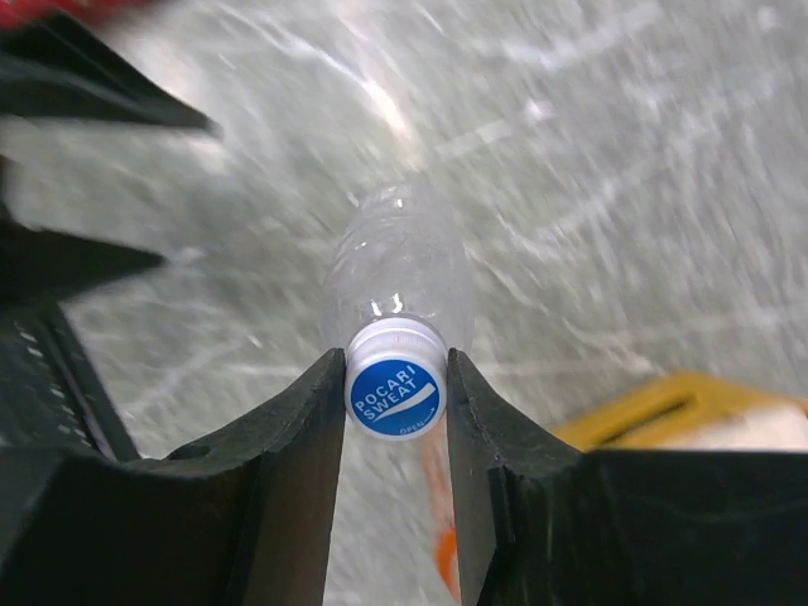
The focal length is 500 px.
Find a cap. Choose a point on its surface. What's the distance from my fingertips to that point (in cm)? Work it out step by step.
Where the fingertips would meet: at (395, 361), depth ≈ 14.9 cm
Cap: at (397, 354), depth ≈ 13.9 cm
Forward = object depth - fingertip depth = 13.9 - 14.9 = -1.0 cm
Right of the fingertips ≈ 0.1 cm
Down from the fingertips ≈ -0.3 cm
Distance = sqrt(forward^2 + right^2 + down^2) = sqrt((-1.0)^2 + 0.1^2 + (-0.3)^2) = 1.0 cm
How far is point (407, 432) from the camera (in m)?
0.144
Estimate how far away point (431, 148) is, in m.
0.395
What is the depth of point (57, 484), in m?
0.036
